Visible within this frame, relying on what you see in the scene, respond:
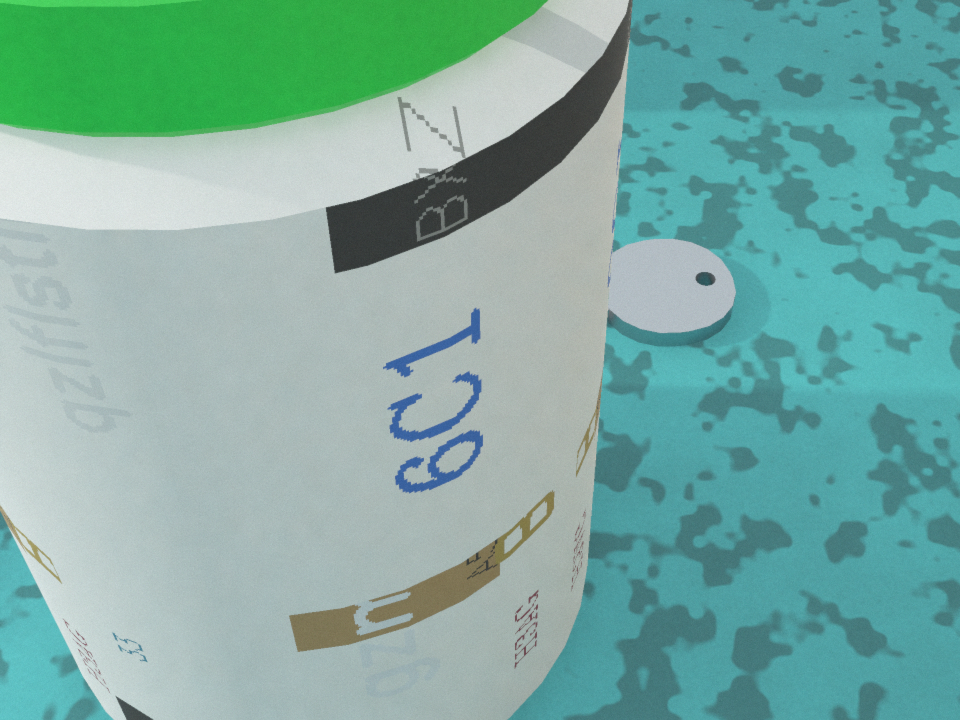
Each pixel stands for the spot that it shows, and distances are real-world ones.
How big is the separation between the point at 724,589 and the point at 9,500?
4.48 inches

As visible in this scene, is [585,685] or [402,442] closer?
[402,442]

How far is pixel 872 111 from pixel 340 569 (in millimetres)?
203

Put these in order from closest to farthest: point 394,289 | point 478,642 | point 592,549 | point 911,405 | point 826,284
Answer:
point 394,289 < point 478,642 < point 592,549 < point 911,405 < point 826,284

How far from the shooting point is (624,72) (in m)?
0.130

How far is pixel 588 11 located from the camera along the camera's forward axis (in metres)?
0.117

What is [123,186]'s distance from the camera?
0.101 m

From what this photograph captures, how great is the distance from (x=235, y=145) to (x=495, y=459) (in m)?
0.052

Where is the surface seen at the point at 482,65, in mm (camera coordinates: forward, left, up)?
(108, 0, 25)

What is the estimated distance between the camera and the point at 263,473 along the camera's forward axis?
4.91 inches

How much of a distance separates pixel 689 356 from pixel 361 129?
148 millimetres

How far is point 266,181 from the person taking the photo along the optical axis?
10.1cm

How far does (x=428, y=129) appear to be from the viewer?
10.5 cm

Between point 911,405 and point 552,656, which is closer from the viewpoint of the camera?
point 552,656

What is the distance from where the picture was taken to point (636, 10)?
32.3cm

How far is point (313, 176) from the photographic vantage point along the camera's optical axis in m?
0.102

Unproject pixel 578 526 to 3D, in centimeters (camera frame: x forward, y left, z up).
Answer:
(17.5, -1.4, -2.3)
